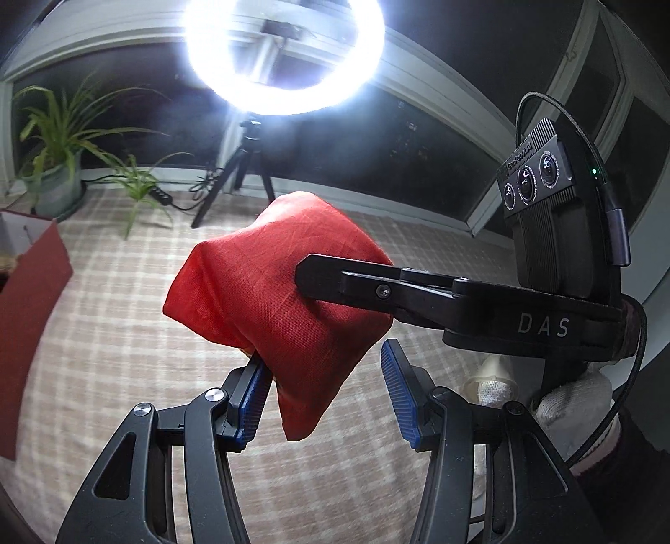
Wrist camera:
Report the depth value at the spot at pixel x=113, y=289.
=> ~10.3 in.
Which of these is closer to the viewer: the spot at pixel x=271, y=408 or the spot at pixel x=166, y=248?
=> The spot at pixel x=271, y=408.
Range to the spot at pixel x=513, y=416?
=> ~2.4 in.
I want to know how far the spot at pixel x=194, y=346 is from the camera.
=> ~10.7 in.
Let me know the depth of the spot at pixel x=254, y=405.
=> ~3.3 in.
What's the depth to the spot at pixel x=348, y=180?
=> ~25.0 in.
